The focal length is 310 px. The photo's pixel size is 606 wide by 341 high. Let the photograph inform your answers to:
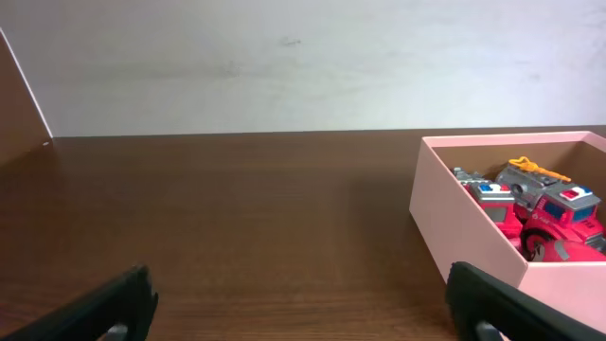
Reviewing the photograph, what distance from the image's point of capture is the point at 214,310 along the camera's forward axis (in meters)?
0.276

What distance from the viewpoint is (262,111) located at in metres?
0.614

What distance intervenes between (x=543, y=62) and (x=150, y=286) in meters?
0.701

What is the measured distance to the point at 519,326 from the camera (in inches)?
2.55

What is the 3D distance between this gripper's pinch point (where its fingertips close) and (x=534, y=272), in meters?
0.159

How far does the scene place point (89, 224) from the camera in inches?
15.31

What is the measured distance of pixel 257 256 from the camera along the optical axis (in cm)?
33.2

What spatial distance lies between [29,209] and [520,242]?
607 millimetres

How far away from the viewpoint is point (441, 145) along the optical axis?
34.6 centimetres

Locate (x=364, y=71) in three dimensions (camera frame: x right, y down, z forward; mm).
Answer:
(110, -185, 568)

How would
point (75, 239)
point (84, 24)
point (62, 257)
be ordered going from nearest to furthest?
point (62, 257) < point (75, 239) < point (84, 24)

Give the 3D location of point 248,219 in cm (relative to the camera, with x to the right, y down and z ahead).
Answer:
(-7.1, 6.0, 38.7)

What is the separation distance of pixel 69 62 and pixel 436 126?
72.2 centimetres

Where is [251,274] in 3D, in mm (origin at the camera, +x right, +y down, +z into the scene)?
(-54, 104, 312)

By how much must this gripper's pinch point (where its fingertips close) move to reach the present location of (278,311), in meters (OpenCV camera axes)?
(-0.022, 0.091, 0.179)

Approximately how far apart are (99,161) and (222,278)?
390 mm

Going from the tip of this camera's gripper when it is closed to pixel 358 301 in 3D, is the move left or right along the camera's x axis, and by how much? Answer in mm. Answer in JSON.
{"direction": "right", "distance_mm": 50}

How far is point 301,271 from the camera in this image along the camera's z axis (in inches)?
12.26

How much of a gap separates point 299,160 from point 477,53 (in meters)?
0.374

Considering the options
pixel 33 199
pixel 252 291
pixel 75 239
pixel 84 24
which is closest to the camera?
pixel 252 291

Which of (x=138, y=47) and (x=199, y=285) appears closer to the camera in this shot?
(x=199, y=285)

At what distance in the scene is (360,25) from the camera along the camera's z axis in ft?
1.741

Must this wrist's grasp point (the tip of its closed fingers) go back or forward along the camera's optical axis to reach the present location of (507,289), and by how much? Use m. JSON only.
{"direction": "back", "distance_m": 0.023}

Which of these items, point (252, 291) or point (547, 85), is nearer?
point (252, 291)

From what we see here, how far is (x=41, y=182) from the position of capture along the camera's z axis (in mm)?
486

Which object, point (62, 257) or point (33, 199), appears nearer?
point (62, 257)

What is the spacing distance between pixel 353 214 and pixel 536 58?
1.531 ft
